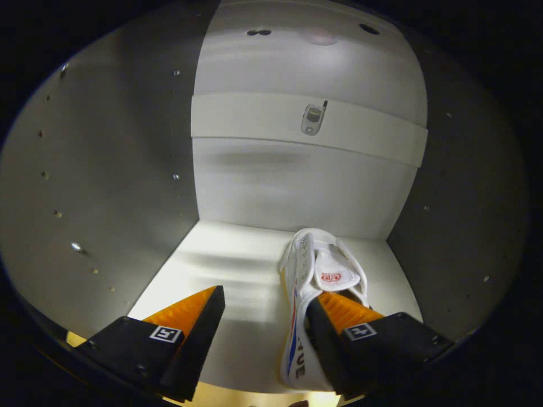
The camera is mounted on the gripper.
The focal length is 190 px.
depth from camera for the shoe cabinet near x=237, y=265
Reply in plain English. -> The camera is separated from the shoe cabinet near x=237, y=265 by 232 mm.
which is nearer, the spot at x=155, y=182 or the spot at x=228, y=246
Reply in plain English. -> Between the spot at x=155, y=182 and the spot at x=228, y=246, the lens is nearest to the spot at x=155, y=182.
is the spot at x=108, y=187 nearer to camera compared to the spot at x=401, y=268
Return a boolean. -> true
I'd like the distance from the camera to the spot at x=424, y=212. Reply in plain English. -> The distance between the lens and the spot at x=424, y=212 is 196 mm.
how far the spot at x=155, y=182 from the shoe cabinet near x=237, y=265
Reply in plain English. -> Going straight from the spot at x=155, y=182 to the shoe cabinet near x=237, y=265 covers 160 mm.
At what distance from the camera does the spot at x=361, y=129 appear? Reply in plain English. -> In camera coordinates, the spot at x=361, y=129 has a depth of 204 mm.
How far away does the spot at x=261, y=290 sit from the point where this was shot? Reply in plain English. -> The camera sees the spot at x=261, y=290 at a depth of 198 mm.
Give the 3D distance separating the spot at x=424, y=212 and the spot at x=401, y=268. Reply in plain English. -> Measured in 3D, the distance from the spot at x=424, y=212 to the spot at x=401, y=268 is 107 mm.
